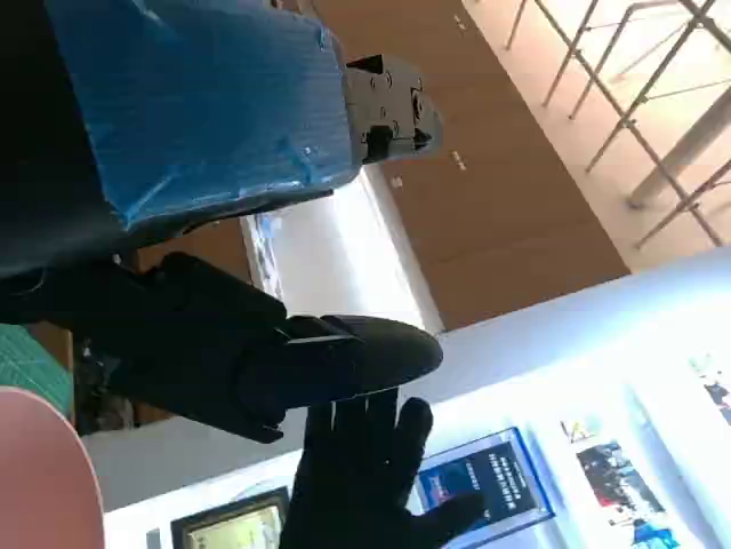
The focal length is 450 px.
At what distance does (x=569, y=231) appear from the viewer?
1908 mm

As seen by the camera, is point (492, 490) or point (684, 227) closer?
point (492, 490)

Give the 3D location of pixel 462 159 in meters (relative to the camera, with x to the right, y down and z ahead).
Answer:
(0.465, -0.558, 2.121)

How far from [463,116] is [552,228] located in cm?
74.5

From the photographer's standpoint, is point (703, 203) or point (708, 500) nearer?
point (708, 500)

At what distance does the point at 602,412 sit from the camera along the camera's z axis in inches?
42.98

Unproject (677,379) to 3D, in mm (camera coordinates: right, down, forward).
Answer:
(762, 247, 1077)

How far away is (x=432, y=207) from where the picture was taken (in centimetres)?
201.4

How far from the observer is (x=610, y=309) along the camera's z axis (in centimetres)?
101.3

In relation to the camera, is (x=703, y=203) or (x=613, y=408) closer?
(x=613, y=408)

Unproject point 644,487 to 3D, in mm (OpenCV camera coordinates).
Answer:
(645, 483, 1018)

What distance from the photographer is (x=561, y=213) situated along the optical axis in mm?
1953

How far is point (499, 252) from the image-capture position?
1.888m

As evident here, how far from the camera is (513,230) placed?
1929 mm

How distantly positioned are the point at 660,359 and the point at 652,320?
8.07 inches

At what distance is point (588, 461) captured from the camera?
3.421 feet

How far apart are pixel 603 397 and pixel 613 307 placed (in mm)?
249

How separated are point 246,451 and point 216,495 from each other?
0.153 meters

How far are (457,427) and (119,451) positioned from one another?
2.447 feet

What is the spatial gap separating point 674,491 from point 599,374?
292 mm

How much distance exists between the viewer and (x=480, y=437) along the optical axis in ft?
3.444
